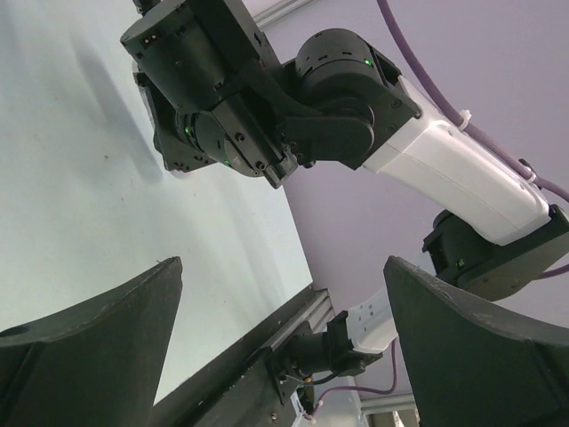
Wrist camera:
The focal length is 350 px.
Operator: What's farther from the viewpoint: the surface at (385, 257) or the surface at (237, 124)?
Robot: the surface at (385, 257)
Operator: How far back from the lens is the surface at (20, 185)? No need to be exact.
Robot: 258 mm
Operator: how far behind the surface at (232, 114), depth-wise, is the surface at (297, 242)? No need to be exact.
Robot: 605 mm
